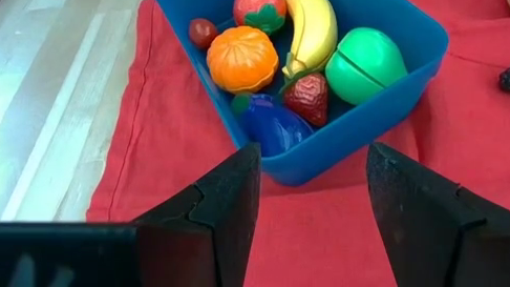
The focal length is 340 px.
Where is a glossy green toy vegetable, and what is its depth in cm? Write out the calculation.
Location: (364, 66)
Edges: (329, 83), (394, 43)
Apparent size = sqrt((394 - 329)^2 + (83 - 43)^2) = 76 px
Real size ≈ 4.7 cm
Distance = focal length * real size / apparent size = 340 * 4.7 / 76 = 21.0 cm
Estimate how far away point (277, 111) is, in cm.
21.7
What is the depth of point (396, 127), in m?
0.22
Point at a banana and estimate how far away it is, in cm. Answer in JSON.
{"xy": [309, 6], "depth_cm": 25.7}
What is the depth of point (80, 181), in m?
0.25
